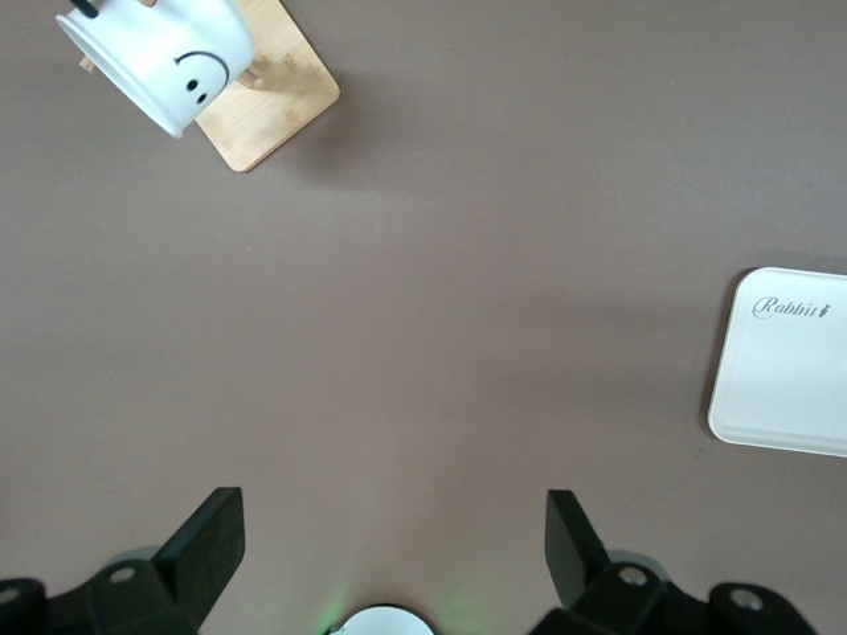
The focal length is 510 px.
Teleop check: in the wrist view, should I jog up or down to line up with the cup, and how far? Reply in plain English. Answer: Shift 22.1 centimetres up to line up.
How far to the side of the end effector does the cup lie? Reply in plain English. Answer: It comes to 15.4 centimetres to the left.
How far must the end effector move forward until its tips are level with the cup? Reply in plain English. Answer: The cup is 18.3 centimetres ahead.
